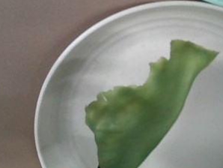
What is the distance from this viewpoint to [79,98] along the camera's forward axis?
219mm

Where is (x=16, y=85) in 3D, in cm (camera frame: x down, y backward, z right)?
(0.0, -22.9, -7.2)

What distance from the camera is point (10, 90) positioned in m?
0.23

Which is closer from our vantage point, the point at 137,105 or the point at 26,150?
the point at 137,105

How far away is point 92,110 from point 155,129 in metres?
0.03

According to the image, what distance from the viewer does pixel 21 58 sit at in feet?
0.72

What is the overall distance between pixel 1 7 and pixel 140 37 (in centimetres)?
9.9

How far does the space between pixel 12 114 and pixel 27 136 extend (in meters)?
0.02

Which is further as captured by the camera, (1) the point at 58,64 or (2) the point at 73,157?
(2) the point at 73,157

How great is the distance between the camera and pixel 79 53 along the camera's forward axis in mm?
197

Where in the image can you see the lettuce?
(139, 115)

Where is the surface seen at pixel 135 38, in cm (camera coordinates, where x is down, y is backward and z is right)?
(-3.1, -19.8, 1.6)

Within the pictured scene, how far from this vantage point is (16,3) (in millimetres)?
205

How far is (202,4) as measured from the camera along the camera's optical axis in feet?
0.56

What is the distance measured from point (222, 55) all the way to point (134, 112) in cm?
10.9

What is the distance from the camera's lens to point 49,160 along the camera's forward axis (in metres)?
0.23

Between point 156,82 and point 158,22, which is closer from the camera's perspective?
point 156,82

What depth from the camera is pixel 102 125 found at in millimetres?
121
